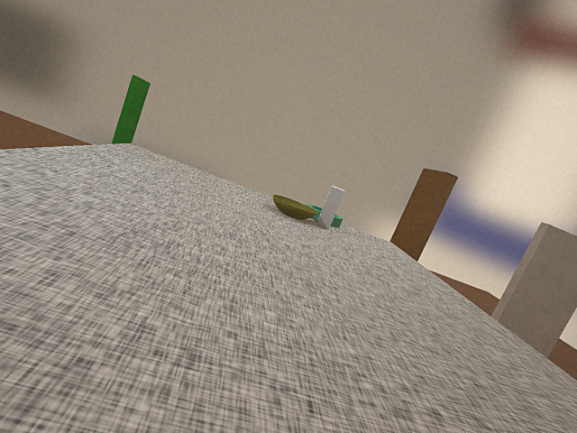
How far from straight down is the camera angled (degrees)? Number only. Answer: 81
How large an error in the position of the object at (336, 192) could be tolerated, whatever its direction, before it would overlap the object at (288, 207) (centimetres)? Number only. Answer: 1
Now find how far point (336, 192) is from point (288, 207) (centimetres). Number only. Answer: 13
